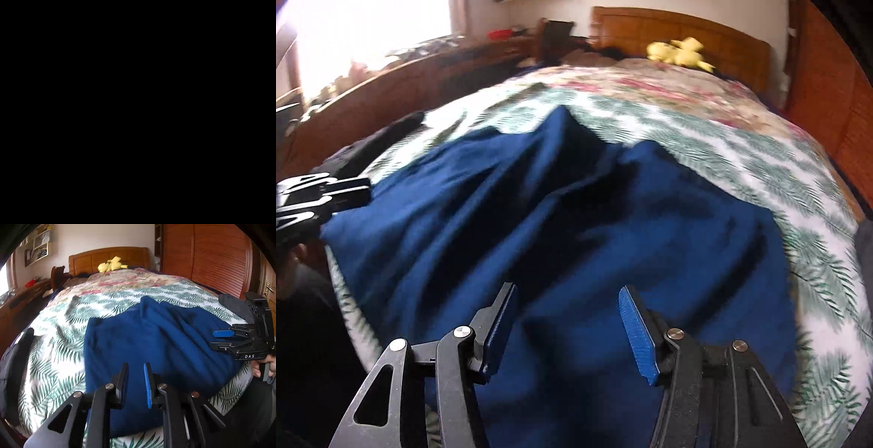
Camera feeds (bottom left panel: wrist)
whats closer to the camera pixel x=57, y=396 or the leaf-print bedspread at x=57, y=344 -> Pixel x=57, y=396.
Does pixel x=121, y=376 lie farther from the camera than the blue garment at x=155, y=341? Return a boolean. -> False
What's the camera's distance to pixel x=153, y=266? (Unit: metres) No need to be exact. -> 1.76 metres.
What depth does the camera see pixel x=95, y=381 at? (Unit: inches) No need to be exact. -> 6 inches.
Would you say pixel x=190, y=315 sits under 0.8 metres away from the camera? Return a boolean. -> True
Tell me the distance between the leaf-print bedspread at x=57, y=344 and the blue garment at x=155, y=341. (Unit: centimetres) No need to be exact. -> 27 centimetres.
